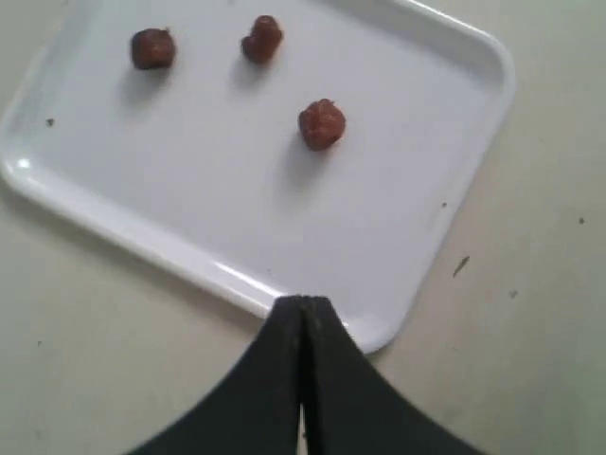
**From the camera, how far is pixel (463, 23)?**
~10.4 in

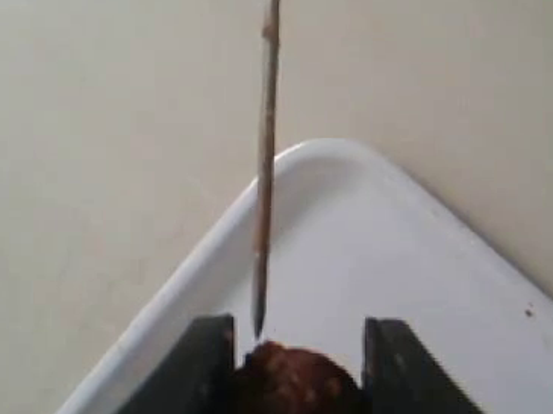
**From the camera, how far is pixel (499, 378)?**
~9.5 in

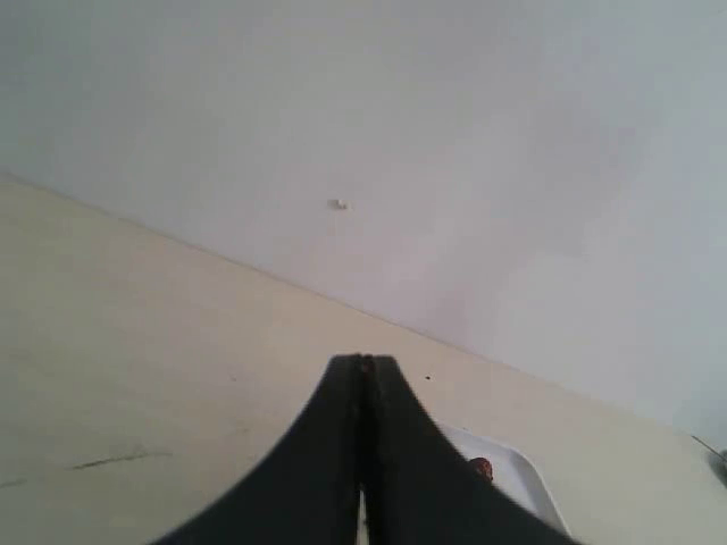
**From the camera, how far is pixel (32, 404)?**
~14.6 in

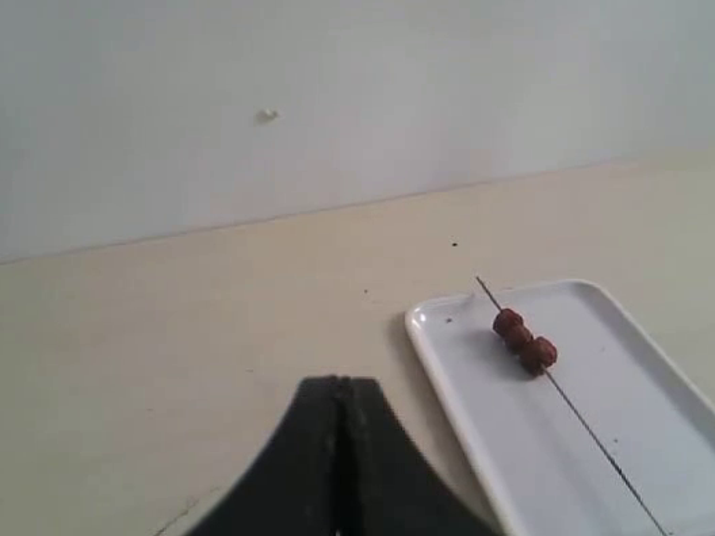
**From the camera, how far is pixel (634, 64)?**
~30.8 in

